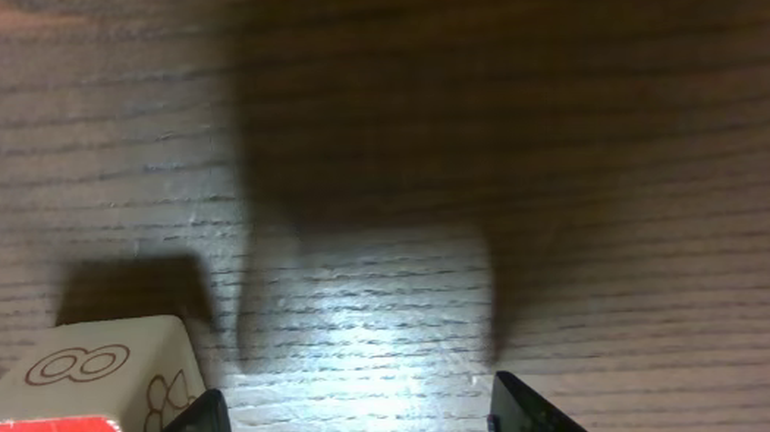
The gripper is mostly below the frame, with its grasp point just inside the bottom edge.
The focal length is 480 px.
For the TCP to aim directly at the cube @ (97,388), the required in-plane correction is 4.3 cm left and 1.5 cm up.
